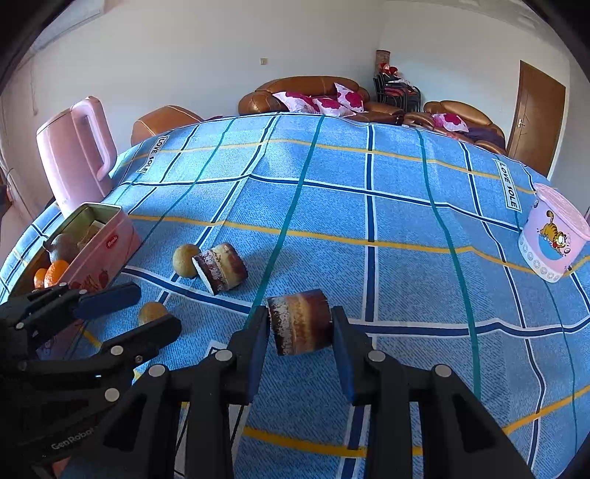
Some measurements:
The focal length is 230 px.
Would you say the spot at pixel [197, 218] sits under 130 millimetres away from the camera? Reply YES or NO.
NO
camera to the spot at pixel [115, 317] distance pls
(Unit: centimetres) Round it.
14 centimetres
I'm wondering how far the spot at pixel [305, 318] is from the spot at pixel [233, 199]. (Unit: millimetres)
176 millimetres
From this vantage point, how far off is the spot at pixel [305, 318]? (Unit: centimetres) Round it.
10 centimetres
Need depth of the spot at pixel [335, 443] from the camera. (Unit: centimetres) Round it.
9 centimetres
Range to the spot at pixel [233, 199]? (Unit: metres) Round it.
0.24 metres
